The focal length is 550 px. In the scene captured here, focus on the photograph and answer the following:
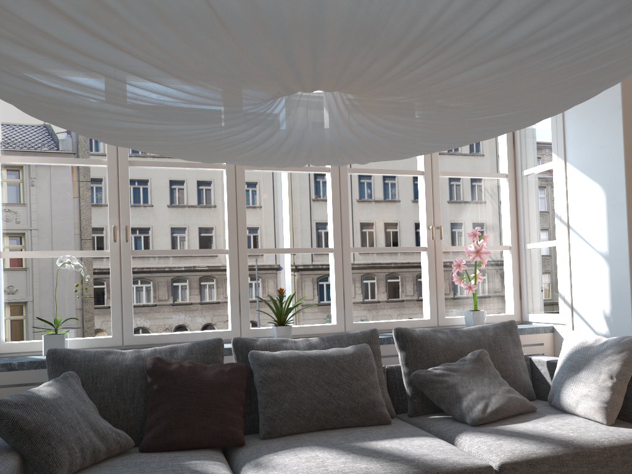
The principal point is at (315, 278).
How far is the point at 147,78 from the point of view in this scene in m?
0.84

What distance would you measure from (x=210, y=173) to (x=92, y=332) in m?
20.2

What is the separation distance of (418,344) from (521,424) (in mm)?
688

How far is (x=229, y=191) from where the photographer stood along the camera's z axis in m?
3.38

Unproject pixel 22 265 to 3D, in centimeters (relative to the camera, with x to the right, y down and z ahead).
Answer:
(-2946, -124, 5479)

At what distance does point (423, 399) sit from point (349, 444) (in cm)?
71

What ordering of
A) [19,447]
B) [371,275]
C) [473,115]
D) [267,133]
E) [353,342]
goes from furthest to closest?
[371,275] > [353,342] > [19,447] > [267,133] > [473,115]

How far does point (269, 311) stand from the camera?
56.7 m

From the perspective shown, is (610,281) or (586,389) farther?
(610,281)

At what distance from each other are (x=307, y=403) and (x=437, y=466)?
708 millimetres

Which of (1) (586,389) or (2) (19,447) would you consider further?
(1) (586,389)

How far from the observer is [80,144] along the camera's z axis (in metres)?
55.5

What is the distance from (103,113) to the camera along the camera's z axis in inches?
40.1

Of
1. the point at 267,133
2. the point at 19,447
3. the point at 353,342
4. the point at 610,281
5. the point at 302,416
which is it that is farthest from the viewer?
the point at 610,281

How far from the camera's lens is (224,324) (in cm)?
5685

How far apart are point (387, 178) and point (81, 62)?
176ft

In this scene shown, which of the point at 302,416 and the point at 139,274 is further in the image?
the point at 139,274

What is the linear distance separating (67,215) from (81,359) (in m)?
58.7

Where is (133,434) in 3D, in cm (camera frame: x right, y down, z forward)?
(-82, 70, 245)

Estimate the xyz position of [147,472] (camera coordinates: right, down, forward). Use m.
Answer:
(-0.64, 0.74, 2.08)

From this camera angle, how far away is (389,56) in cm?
79

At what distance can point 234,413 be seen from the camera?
249cm

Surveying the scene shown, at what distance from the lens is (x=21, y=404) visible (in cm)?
209
